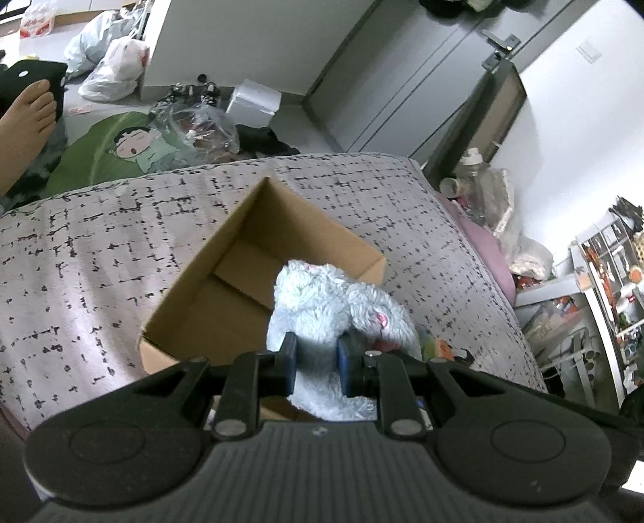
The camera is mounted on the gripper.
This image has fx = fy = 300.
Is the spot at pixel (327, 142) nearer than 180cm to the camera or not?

Yes.

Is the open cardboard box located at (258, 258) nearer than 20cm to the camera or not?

No.

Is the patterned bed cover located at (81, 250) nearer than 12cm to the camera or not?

No.

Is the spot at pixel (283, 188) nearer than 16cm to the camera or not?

No.

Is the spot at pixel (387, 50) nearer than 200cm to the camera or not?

Yes.

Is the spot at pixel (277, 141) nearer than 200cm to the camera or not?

Yes.

